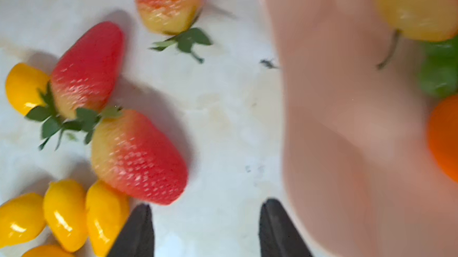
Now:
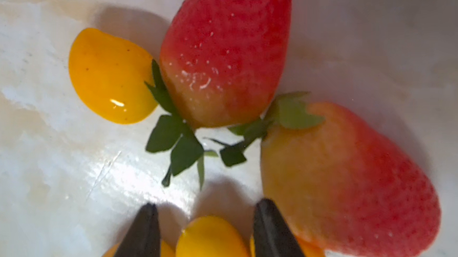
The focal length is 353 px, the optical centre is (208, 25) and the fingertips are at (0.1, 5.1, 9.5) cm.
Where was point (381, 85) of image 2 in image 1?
[172, 107]
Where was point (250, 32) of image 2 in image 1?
[93, 68]
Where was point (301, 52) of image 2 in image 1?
[132, 85]
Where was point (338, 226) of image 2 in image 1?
[120, 173]
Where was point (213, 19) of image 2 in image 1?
[76, 61]
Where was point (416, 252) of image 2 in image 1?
[171, 199]
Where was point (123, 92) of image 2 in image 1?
[33, 99]
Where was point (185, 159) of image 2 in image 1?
[49, 133]
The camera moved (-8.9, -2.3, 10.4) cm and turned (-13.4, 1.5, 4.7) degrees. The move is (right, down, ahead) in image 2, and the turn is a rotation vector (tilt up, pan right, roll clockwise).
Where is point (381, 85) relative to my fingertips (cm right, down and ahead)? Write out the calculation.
Same point in image 1: (172, 107)
Lens distortion: small
With the camera's turn undone = (172, 107) rotated by (13.4, -1.5, -4.7) degrees = (167, 26)
Shift in x = 167 − 381 = -214 px
Pixels from centre = 167 − 208 = -41 px
Depth = (focal length × move right − pixels from centre × move ahead) ÷ shift = (353 × (-8.9) − (-41) × 10.4) ÷ (-214) = (-3141.7 − (-426.4)) ÷ (-214) = -2715.3 ÷ (-214) = 12.7 cm
Right of the camera = (x − centre x) × depth ÷ focal length = (381 − 208) × 12.7 ÷ 353 = 6.2 cm
Down from the camera = (y − centre y) × depth ÷ focal length = (85 − 25) × 12.7 ÷ 353 = 2.2 cm
Offset = (right, down, depth) − fingertips = (6.2, 2.2, 12.7) − (0.1, 5.1, 9.5) = (6.1, -2.9, 3.2) cm
Would the fingertips close on that exact spot? no
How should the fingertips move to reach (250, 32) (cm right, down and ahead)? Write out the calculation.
Same point in image 1: (93, 68)
Lens distortion: small
With the camera's turn undone = (93, 68) rotated by (13.4, -1.5, -4.7) degrees = (84, -5)
Shift in x = 84 − 250 = -166 px
Pixels from centre = 84 − 208 = -124 px
Depth = (focal length × move right − pixels from centre × move ahead) ÷ shift = (353 × (-8.9) − (-124) × 10.4) ÷ (-166) = (-3141.7 − (-1289.6)) ÷ (-166) = -1852.1 ÷ (-166) = 11.2 cm
Right of the camera = (x − centre x) × depth ÷ focal length = (250 − 208) × 11.2 ÷ 353 = 1.3 cm
Down from the camera = (y − centre y) × depth ÷ focal length = (32 − 25) × 11.2 ÷ 353 = 0.2 cm
Offset = (right, down, depth) − fingertips = (1.3, 0.2, 11.2) − (0.1, 5.1, 9.5) = (1.2, -4.9, 1.7) cm
Would the fingertips close on that exact spot? no
